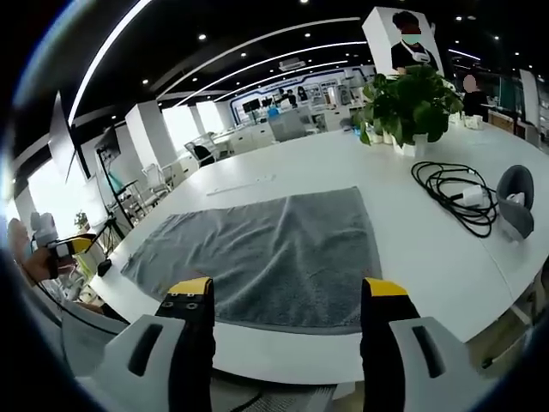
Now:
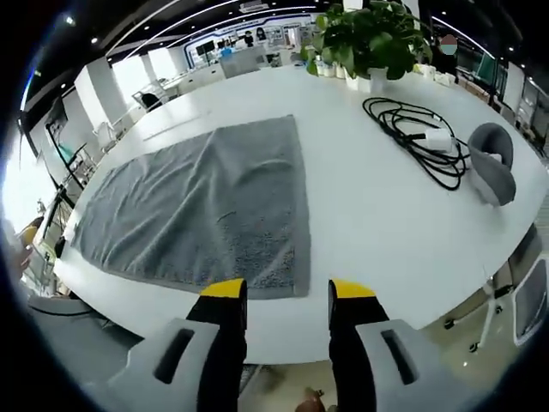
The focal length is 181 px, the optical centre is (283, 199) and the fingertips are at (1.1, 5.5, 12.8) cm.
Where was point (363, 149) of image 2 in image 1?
[416, 215]
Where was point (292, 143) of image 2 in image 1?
[361, 213]
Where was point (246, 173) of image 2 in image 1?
[327, 239]
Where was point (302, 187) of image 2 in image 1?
[374, 249]
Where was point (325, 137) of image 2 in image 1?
[386, 206]
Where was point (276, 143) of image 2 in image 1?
[348, 213]
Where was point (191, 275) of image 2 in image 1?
[286, 319]
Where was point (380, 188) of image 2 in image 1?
[431, 245]
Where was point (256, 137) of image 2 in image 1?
[329, 207]
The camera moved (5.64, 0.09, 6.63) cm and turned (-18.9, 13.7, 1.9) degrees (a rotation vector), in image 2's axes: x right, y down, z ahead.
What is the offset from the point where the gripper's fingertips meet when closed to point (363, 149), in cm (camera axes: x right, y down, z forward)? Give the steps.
Same point in image 1: (416, 215)
Lens distortion: too large to triangulate
Depth by eye ≈ 25.6 cm
Right of the camera ≈ 12.5 cm
Down from the camera ≈ -7.8 cm
Offset = (right, down, depth) - fingertips = (12.5, -7.8, 25.6) - (1.1, 5.5, 12.8) = (11.4, -13.3, 12.8) cm
Would closing now pinch that exact spot? no
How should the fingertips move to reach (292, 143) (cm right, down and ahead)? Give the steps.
Same point in image 1: (361, 213)
Lens distortion: too large to triangulate
Depth by eye ≈ 28.9 cm
Right of the camera ≈ 1.5 cm
Down from the camera ≈ -9.3 cm
Offset = (right, down, depth) - fingertips = (1.5, -9.3, 28.9) - (1.1, 5.5, 12.8) = (0.4, -14.8, 16.1) cm
Would closing now pinch that exact spot? no
